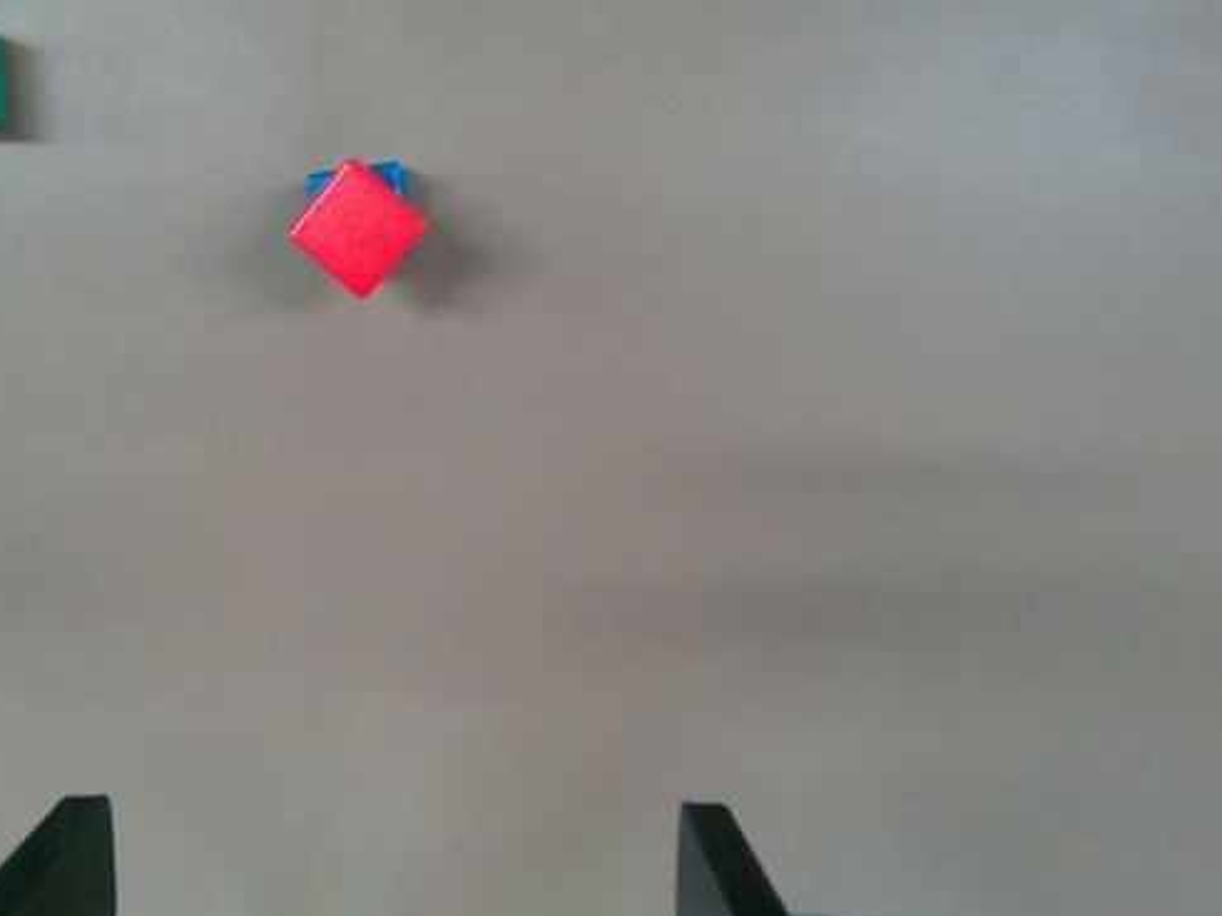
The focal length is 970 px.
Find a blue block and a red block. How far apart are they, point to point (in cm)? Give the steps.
Blue block: at (389, 172), depth ≈ 51.1 cm
Red block: at (359, 225), depth ≈ 46.9 cm
Offset across the image ≈ 4.0 cm
Depth offset = 51.1 - 46.9 = 4.2 cm
Total distance = √(offset across the image² + depth offset²) = √(4.0² + 4.2²) = 5.8 cm
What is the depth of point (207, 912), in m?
0.686
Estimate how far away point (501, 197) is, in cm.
55.7
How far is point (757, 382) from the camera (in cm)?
58.5
